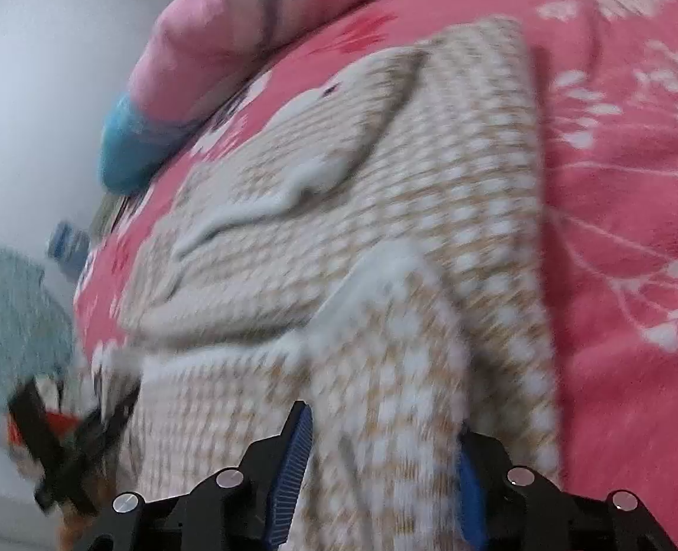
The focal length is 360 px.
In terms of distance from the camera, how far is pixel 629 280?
104 millimetres

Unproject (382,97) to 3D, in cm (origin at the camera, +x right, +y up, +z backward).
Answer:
(2.4, 10.7, -19.8)

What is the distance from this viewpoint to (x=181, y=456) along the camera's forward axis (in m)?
0.197

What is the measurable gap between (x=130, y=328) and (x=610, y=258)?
1.331ft

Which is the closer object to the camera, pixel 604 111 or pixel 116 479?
pixel 604 111

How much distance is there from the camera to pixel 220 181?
29.9cm

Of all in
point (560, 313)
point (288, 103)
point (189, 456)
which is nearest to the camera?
point (560, 313)

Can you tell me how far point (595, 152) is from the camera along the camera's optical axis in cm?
12.3

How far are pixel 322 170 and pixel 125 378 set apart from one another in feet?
1.005

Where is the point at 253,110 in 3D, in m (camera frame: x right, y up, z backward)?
(-0.137, 0.261, -0.519)

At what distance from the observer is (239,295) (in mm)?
192

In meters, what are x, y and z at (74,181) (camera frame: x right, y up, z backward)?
(-1.732, 0.674, -1.863)

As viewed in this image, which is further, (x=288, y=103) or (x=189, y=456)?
(x=288, y=103)

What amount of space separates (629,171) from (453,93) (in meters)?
0.093

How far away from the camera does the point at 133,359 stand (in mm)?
332

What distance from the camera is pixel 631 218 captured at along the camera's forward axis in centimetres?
10.8

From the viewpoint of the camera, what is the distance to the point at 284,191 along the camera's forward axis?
20.7 centimetres

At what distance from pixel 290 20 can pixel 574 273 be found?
65.1 cm

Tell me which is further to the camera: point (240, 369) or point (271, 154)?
point (271, 154)

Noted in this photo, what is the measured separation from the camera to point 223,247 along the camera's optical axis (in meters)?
0.237

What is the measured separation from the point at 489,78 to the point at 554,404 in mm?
146

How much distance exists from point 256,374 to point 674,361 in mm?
180

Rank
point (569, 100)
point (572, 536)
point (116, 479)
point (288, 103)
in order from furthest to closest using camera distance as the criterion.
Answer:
point (288, 103), point (116, 479), point (569, 100), point (572, 536)
